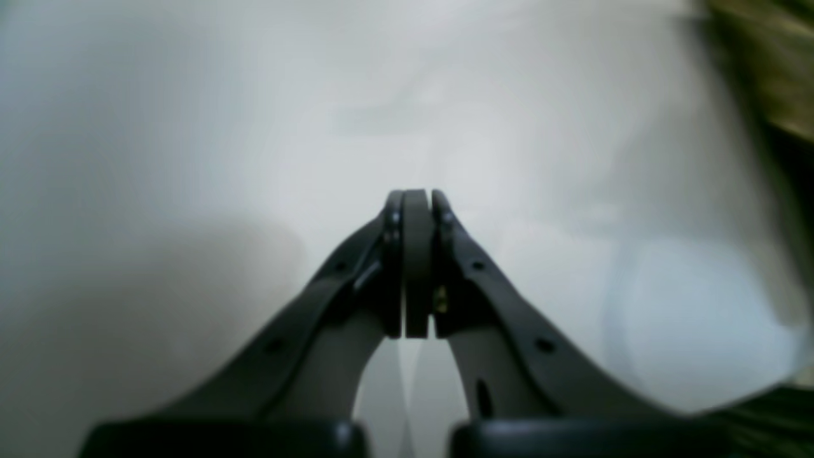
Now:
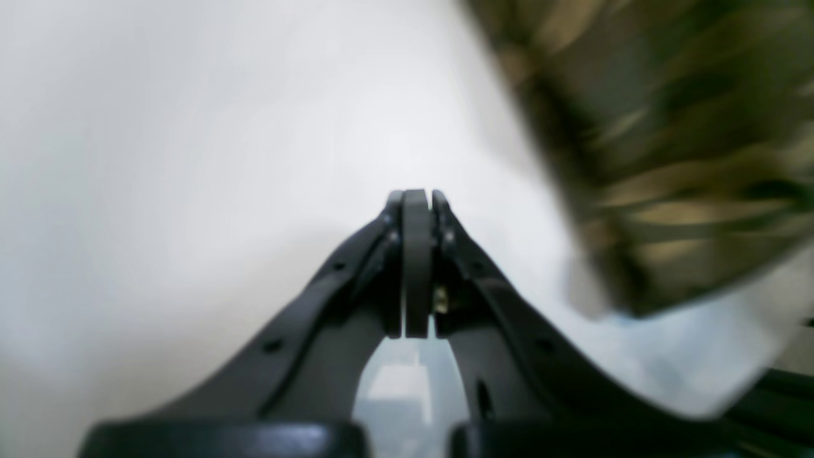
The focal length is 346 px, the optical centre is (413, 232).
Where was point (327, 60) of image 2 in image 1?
out of view
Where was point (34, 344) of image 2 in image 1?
[402, 85]
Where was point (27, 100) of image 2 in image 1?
out of view
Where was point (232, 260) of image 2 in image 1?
[549, 92]
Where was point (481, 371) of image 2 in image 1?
on the gripper
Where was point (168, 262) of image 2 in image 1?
[508, 73]
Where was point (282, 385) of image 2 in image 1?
on the gripper
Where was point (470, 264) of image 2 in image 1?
on the gripper
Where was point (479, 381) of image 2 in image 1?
on the gripper
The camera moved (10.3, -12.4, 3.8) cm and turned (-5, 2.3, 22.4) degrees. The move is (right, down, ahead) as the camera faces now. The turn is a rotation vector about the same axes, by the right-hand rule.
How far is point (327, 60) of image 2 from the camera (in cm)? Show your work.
Same point in image 1: out of view, so can't triangulate
Depth ~ 15.1 cm
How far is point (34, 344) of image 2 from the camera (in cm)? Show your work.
Same point in image 1: (402, 85)
Lens distortion: too large to triangulate
Depth ~ 13.1 cm
